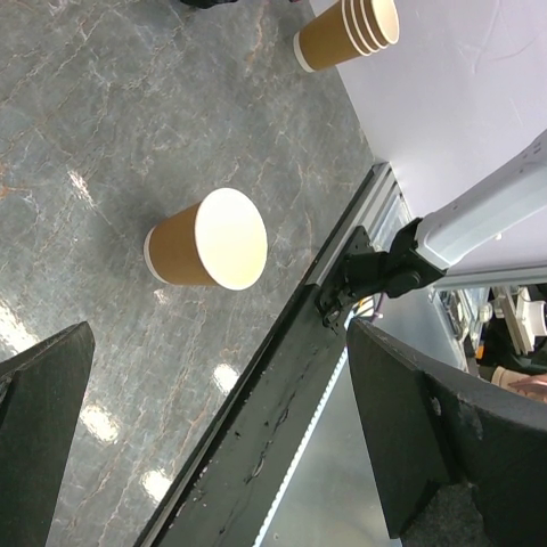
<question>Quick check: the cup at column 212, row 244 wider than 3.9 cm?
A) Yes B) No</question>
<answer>A</answer>
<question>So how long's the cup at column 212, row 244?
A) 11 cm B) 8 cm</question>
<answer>A</answer>
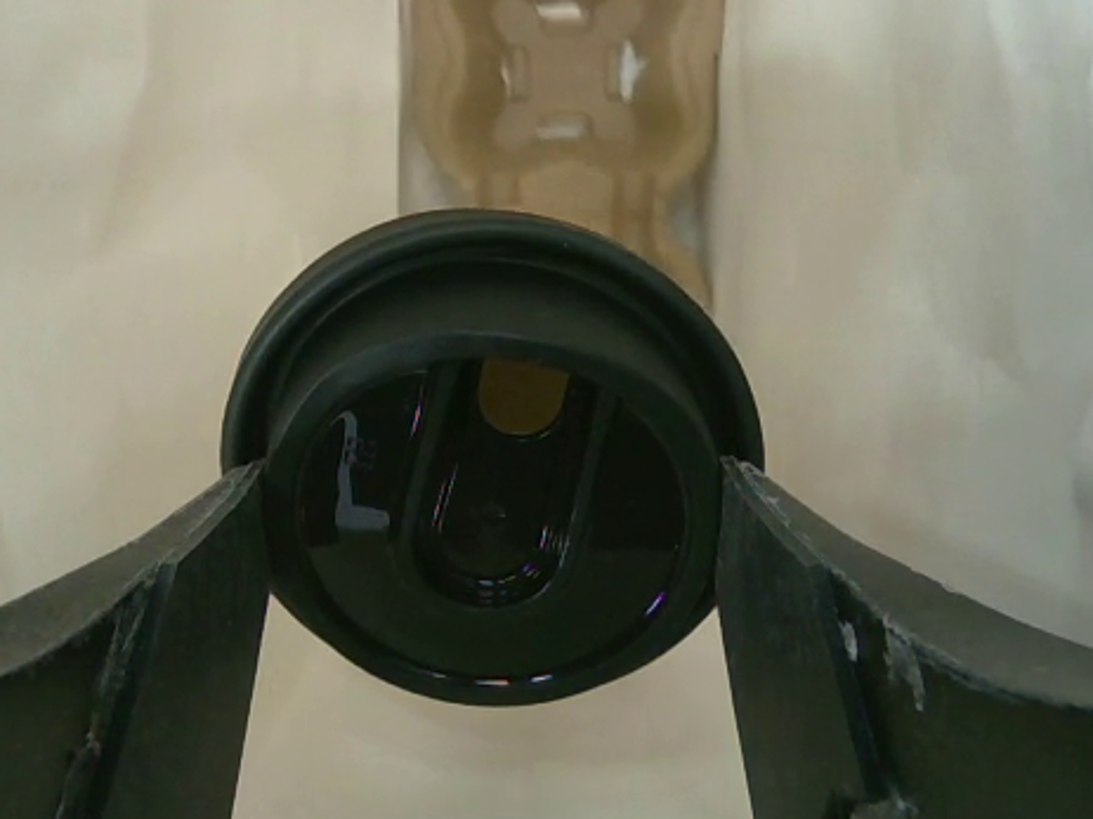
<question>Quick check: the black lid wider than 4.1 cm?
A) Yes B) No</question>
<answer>A</answer>
